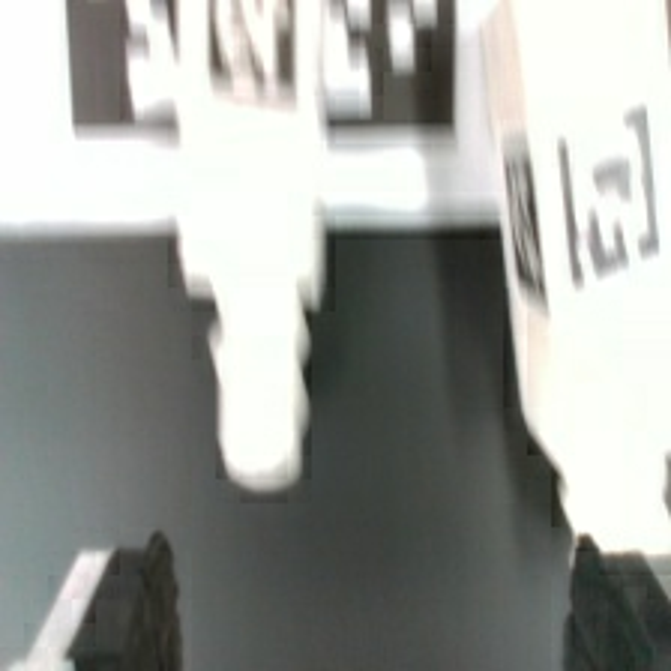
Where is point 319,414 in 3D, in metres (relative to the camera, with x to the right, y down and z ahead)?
(-0.007, 0.015, 0.146)

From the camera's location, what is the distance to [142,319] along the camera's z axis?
0.145 m

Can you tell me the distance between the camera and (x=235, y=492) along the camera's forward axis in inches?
5.82

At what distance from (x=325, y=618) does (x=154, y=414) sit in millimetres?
64

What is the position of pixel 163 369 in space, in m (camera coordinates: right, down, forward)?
(-0.054, 0.007, 0.146)

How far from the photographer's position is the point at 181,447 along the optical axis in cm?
14.8

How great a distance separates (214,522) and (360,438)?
48mm

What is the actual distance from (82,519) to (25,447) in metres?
0.021

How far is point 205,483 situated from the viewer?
0.487ft

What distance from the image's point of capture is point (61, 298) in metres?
0.144

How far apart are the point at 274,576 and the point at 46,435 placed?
74 millimetres

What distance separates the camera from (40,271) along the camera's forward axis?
0.143 meters

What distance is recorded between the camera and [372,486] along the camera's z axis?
14.7 centimetres

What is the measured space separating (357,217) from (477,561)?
0.235 ft

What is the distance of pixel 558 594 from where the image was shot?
15.0 cm

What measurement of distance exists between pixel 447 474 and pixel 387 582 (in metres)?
0.027

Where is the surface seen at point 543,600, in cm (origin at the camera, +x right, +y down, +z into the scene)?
(6.4, 4.8, 15.1)

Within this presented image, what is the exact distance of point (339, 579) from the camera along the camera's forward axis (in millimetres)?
147
